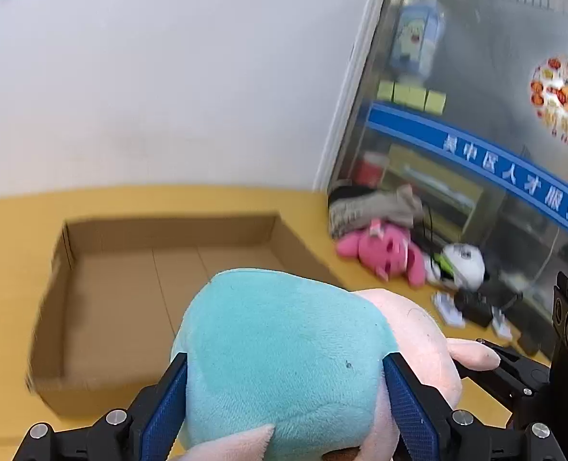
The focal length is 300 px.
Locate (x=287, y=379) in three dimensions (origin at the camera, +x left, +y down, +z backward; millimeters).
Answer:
(-1, 46, -83)

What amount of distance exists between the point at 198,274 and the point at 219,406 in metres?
0.450

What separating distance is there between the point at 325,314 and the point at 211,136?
93.8cm

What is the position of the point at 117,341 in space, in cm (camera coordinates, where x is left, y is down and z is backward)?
(22.3, 13.8, -32.5)

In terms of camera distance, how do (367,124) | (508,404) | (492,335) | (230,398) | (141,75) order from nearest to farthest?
(230,398), (508,404), (492,335), (141,75), (367,124)

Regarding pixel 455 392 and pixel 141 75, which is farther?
pixel 141 75

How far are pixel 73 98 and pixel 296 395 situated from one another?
944mm

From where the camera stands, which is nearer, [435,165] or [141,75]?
[141,75]

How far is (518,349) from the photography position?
528 mm

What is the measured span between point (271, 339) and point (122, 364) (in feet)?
1.014

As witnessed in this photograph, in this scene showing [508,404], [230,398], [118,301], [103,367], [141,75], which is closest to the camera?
[230,398]

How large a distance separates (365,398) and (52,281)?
41.2cm

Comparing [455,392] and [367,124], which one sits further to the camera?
[367,124]

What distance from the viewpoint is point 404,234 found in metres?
0.765

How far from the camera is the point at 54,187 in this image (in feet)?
2.353

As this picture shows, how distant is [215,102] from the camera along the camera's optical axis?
0.882m

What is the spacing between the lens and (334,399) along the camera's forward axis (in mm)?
81

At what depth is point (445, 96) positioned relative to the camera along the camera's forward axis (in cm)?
85.4

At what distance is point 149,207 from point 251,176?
447 mm

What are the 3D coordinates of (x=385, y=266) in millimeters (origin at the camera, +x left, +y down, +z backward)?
(-238, 79, -662)

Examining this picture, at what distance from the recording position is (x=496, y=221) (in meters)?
0.739

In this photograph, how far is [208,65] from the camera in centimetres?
80.5

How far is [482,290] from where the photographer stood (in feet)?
2.183
